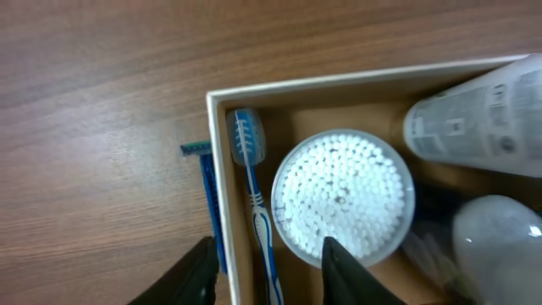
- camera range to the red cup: Not in the image.
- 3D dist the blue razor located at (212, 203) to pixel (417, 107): 178 millimeters.
